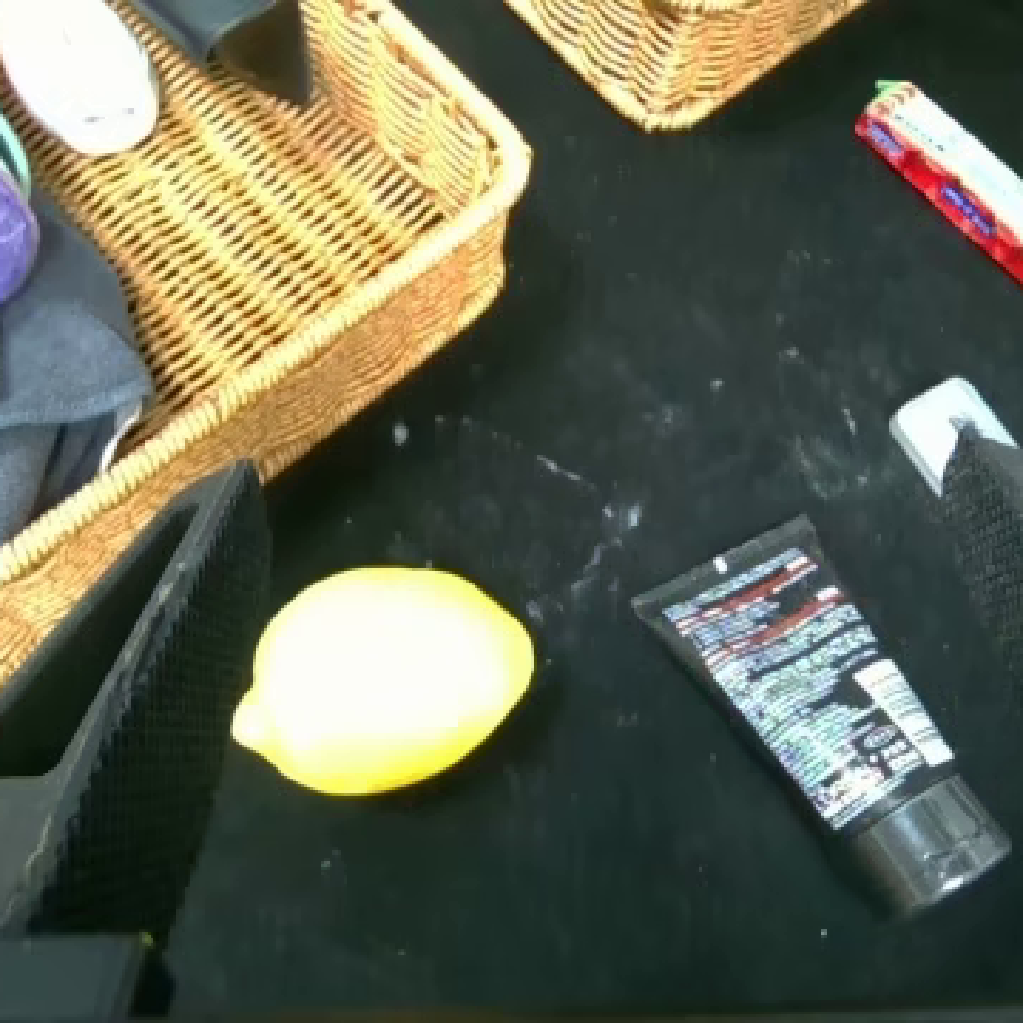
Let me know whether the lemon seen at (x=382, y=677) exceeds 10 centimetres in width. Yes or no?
no

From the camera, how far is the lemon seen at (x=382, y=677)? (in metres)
0.255 metres

